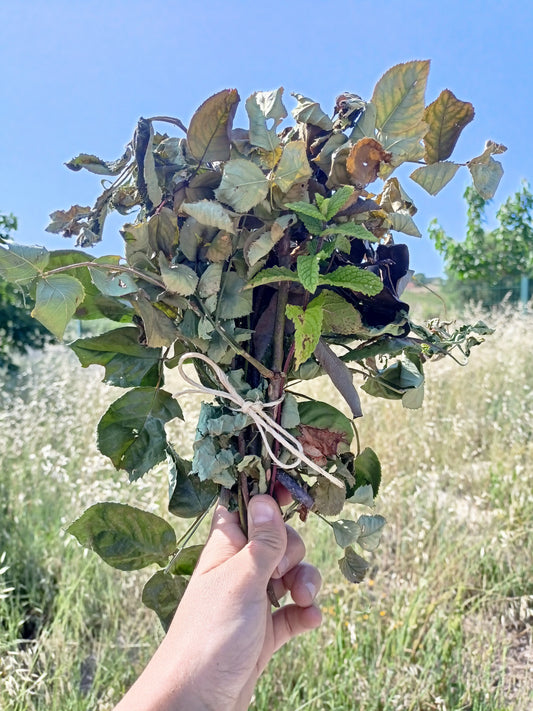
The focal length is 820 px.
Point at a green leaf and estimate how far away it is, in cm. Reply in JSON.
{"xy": [124, 535], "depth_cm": 51.8}
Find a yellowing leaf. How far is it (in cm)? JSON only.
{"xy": [401, 99], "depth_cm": 46.9}
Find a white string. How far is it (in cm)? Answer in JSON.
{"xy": [254, 416], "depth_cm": 47.6}
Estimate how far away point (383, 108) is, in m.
0.472
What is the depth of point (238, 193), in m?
0.442
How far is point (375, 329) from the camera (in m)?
0.478
